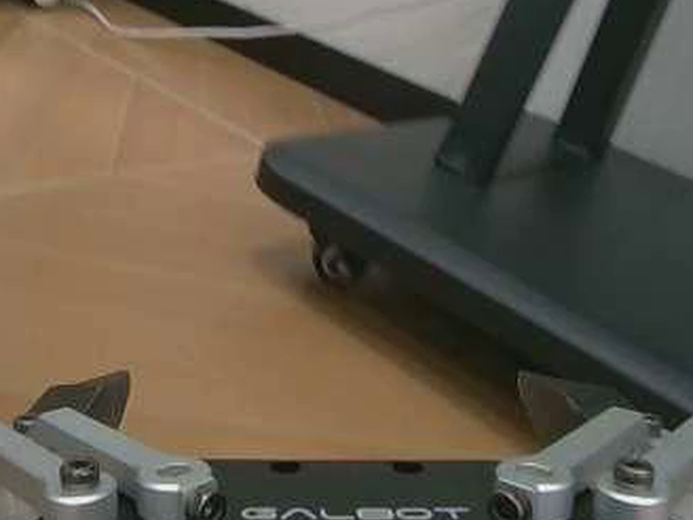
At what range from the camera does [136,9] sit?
1147mm

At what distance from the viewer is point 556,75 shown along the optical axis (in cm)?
86.1

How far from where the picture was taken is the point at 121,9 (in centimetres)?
112.2

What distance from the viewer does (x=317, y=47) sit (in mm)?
1013

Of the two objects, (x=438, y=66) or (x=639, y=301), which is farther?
(x=438, y=66)

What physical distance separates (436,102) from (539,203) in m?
0.389

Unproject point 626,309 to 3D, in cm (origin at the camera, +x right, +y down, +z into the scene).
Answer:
(15.0, 2.6, 46.0)

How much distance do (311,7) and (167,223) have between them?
52.4cm

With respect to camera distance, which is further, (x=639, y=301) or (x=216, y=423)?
(x=639, y=301)

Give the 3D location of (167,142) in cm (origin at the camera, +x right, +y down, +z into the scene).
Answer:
(-16.0, -10.5, 72.5)

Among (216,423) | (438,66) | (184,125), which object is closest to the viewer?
(216,423)

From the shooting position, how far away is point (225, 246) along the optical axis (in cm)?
57.9

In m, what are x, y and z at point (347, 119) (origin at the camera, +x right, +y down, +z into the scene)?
(0.000, -0.163, 0.951)

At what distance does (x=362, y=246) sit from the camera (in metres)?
0.491

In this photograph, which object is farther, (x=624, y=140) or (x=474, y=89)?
(x=624, y=140)

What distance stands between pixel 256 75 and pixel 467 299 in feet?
2.089

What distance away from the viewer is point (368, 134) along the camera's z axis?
0.608 m

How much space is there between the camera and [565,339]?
0.425 meters

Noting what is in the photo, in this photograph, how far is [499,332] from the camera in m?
0.449

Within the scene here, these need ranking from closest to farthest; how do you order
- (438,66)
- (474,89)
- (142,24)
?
(474,89)
(438,66)
(142,24)

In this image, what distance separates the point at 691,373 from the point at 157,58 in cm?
72.7

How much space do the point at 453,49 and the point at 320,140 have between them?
1.337 feet

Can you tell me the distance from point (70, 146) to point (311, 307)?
0.852ft
